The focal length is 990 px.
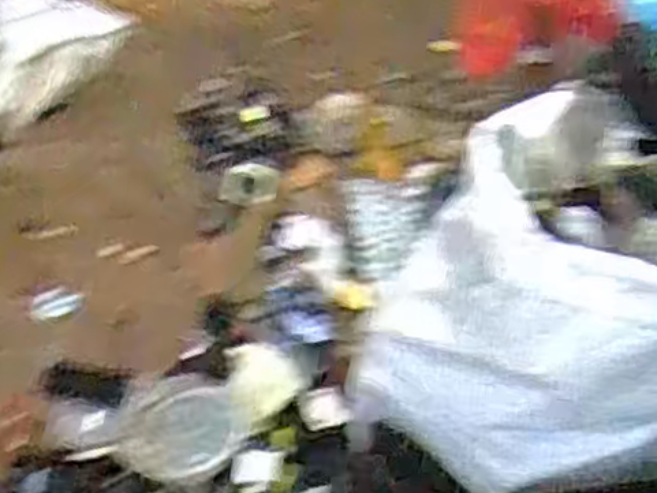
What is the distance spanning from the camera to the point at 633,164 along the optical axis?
2.530ft

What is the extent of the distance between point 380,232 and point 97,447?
0.470 meters

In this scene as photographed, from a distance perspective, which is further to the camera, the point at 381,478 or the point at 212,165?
the point at 212,165

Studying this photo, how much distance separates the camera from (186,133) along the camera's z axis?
153.2 cm

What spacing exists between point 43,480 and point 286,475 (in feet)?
0.892

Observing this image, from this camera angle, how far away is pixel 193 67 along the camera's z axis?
1.757m

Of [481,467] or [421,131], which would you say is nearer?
[481,467]

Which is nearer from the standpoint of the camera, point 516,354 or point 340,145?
point 516,354

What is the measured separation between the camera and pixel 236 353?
1.120 meters

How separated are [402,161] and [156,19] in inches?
23.67

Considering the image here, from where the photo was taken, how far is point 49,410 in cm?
111.5

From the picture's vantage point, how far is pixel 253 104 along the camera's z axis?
5.064 ft

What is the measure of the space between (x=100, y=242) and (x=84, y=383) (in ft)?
0.806

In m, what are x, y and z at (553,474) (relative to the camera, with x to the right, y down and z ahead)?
(0.186, 0.189, 0.808)

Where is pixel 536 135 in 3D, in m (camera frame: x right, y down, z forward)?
(0.174, -0.093, 0.822)

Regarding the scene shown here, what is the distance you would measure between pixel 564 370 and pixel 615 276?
98 millimetres

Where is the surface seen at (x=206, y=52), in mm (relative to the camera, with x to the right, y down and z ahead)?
(-213, -341, 1763)

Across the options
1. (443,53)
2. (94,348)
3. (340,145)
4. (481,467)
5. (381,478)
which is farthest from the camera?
(443,53)

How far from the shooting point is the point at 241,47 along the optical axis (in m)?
1.758

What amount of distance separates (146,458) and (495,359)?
45.6 cm

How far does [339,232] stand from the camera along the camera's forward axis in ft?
4.460

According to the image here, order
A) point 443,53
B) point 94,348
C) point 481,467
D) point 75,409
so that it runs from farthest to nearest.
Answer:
point 443,53 → point 94,348 → point 75,409 → point 481,467

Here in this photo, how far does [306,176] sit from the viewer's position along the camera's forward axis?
59.42 inches
